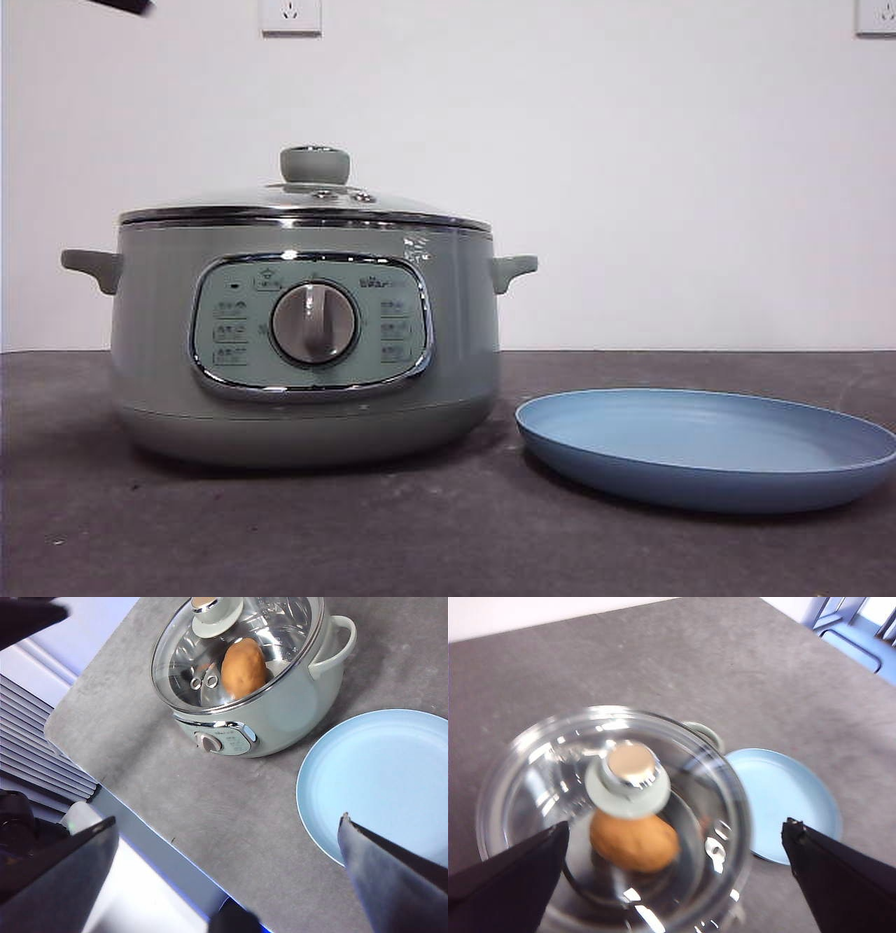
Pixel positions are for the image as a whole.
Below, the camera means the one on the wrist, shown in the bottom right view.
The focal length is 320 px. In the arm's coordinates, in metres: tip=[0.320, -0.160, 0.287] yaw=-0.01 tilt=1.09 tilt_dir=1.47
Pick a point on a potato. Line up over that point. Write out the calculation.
Potato: pixel (633, 842)
Where the gripper would land: (645, 927)
Offset right in the image ≈ -0.014 m
Offset up in the image ≈ 0.081 m
Image right, in the arm's axes = (cos(yaw), sin(yaw)) = (cos(-0.01), sin(-0.01)) = (1.000, -0.010)
Image up, in the arm's axes = (-sin(yaw), cos(yaw)) = (0.010, 1.000)
Move = offset right × image right + offset up × image up = -0.014 × (1.000, -0.010) + 0.081 × (0.010, 1.000) = (-0.013, 0.081) m
Goal = tip + move = (0.320, -0.160) + (-0.013, 0.081) = (0.307, -0.079) m
Distance to move = √((-0.013)² + 0.081²) = 0.082 m
Already lined up (within 0.02 m)? 0.082 ≥ 0.02, so no
